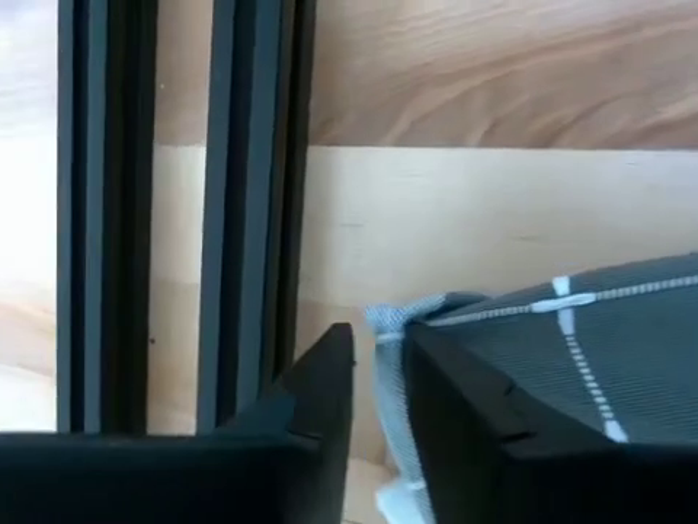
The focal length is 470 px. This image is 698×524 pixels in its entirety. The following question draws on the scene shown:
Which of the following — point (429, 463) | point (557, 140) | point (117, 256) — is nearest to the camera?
point (429, 463)

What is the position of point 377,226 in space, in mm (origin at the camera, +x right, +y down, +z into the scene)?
(8, -10, 130)

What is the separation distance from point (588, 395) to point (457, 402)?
0.161ft

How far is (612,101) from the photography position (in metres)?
0.110

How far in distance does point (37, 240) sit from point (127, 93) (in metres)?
0.073

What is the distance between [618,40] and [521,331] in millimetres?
69

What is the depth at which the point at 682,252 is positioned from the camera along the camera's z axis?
109mm

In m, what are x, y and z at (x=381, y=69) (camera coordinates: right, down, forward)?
(0.009, -0.051, 0.126)

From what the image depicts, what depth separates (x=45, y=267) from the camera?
0.563ft

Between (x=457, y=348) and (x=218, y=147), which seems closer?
(x=457, y=348)

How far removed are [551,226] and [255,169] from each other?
7.5 cm

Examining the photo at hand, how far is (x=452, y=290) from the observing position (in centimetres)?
12.5

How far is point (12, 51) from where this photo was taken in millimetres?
169

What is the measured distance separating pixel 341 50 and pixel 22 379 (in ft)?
0.573

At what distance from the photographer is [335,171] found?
0.435 feet

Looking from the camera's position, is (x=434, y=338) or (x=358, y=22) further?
(x=358, y=22)

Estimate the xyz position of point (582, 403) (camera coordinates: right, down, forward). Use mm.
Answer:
(52, 32, 107)

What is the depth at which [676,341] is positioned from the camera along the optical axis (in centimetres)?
10.2

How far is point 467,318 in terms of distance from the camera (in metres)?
0.113

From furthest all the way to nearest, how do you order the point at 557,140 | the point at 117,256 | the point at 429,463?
the point at 117,256 → the point at 557,140 → the point at 429,463

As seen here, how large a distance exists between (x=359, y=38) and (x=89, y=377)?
131 millimetres

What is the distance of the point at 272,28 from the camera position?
119mm

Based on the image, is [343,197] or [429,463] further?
[343,197]
